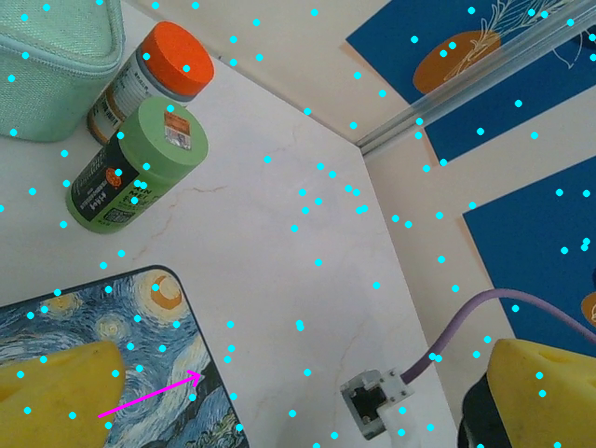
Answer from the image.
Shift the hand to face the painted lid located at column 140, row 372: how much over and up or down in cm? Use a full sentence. Lining the jaws up with the painted lid located at column 140, row 372 requires a translation of 8.1 centimeters left and 7.5 centimeters down.
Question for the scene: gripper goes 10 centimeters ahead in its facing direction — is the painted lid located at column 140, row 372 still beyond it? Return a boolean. False
